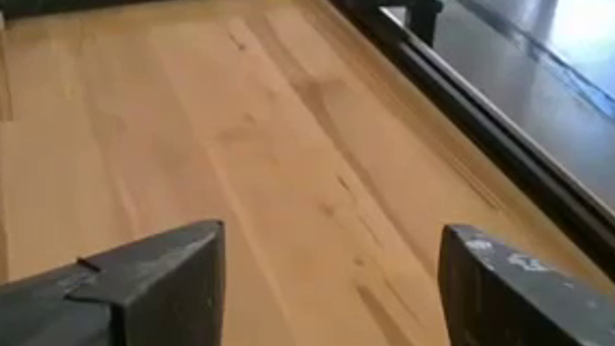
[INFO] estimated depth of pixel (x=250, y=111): 53 cm
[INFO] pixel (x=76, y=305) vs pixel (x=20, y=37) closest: Pixel (x=76, y=305)
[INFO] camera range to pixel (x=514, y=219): 45 cm
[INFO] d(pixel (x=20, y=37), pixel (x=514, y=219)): 43 cm
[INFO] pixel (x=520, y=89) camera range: 228 cm
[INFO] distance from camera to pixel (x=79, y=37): 60 cm
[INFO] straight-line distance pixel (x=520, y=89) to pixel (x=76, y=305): 235 cm
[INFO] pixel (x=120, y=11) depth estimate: 65 cm
